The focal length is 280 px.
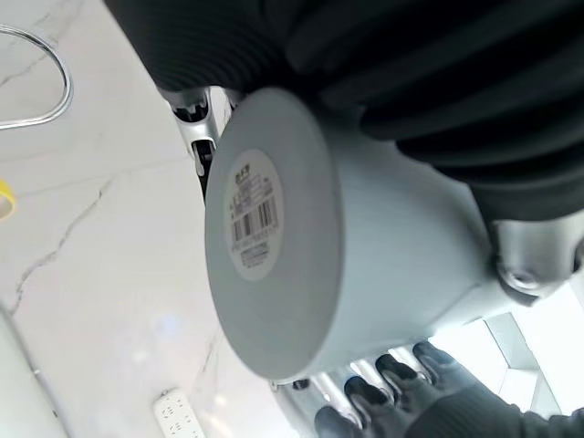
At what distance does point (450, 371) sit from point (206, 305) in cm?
68.4

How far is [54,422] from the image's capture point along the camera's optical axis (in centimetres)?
45.6

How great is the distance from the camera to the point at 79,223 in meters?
0.631

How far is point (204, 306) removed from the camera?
725 millimetres

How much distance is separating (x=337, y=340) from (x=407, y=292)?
22 mm

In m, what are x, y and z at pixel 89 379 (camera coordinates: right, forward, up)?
(-0.410, 0.565, -0.285)

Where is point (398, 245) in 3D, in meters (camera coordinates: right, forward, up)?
(0.024, 0.066, -0.002)

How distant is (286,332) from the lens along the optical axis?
72 mm

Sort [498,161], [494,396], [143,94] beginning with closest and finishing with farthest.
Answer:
[498,161] → [494,396] → [143,94]

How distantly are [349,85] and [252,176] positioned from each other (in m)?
0.038

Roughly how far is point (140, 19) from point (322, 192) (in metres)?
0.055

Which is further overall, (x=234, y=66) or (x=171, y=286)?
(x=171, y=286)

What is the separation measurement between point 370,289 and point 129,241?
2.412ft

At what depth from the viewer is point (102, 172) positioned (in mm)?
685

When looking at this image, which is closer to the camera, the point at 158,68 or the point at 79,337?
the point at 158,68

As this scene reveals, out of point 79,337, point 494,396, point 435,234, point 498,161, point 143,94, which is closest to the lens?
point 498,161

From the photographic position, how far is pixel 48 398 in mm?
494

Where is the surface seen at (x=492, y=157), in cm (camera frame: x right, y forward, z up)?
(3.5, 5.0, 1.4)

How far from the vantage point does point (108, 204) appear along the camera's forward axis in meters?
0.671

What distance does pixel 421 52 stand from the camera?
0.141 ft

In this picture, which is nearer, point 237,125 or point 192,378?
point 237,125

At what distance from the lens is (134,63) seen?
817mm
